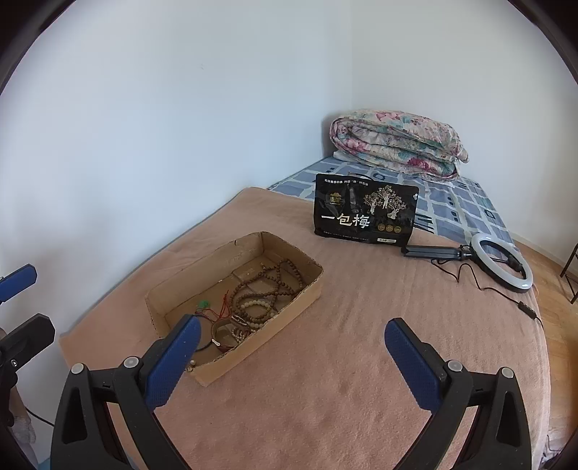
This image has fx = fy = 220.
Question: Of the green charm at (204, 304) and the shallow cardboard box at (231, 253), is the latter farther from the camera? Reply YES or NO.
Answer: YES

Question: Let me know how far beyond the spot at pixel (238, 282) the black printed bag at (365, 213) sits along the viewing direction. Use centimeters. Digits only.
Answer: 7.4

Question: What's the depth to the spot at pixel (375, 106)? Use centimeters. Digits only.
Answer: 122.2

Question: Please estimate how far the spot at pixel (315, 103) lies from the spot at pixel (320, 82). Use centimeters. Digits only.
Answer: 13.1

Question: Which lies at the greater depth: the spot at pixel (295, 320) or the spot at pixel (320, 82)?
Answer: spot at pixel (320, 82)

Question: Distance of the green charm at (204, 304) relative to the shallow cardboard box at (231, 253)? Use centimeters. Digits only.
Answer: 11.1

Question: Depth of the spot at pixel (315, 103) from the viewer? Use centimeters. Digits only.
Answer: 91.8

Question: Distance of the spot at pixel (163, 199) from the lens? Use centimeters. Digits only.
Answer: 47.0

